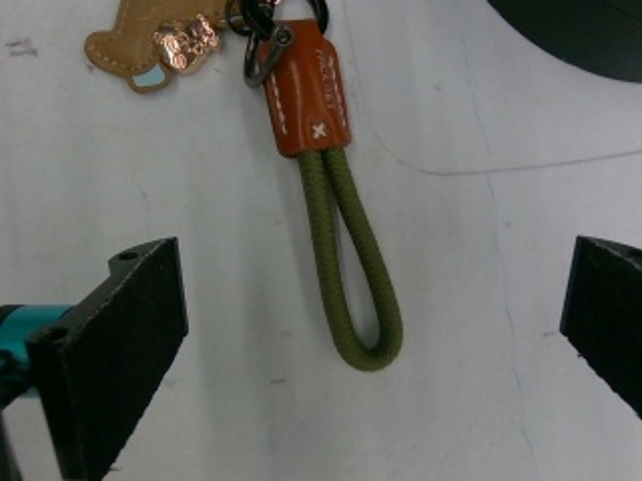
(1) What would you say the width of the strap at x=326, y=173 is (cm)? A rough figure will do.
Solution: Approximately 2 cm
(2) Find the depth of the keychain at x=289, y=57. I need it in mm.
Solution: Approximately 123 mm
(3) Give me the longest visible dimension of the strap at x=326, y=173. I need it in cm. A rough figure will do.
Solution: Approximately 7 cm
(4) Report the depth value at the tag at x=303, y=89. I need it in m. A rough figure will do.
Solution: Approximately 0.12 m
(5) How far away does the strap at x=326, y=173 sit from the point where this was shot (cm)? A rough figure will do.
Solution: Approximately 13 cm
